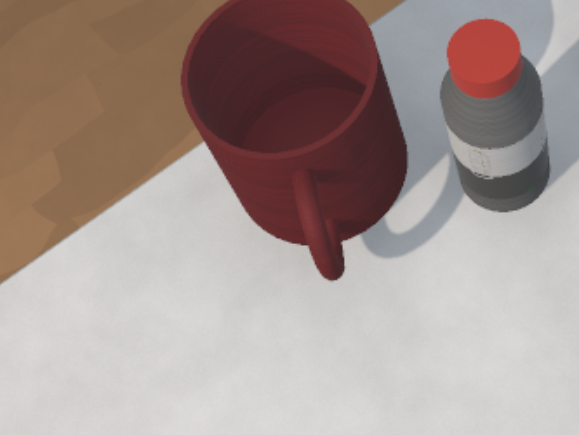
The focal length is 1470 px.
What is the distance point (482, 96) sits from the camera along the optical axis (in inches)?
23.51

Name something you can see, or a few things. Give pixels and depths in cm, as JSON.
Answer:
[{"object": "mug", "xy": [291, 98], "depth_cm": 73.0}, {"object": "bottle", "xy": [494, 117], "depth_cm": 60.7}]

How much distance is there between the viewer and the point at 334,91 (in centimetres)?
72.6

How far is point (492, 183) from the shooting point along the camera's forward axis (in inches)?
25.90

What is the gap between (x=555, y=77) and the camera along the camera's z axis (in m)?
0.708
